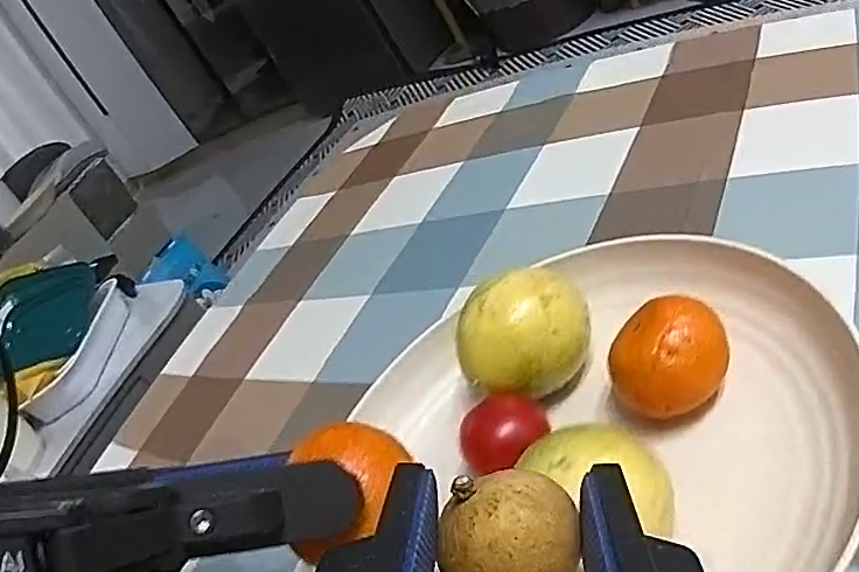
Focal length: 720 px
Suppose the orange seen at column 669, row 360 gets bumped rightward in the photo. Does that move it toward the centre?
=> no
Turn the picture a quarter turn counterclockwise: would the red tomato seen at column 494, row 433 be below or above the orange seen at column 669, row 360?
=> below
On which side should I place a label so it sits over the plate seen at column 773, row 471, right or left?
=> right
